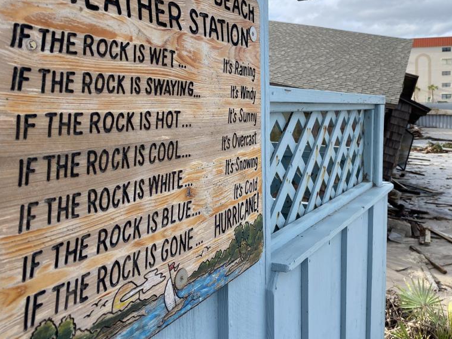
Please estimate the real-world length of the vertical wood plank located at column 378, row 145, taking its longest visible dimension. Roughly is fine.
0.5 m.
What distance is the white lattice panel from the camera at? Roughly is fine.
2.4 m.
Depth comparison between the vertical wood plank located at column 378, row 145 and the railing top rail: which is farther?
The vertical wood plank.
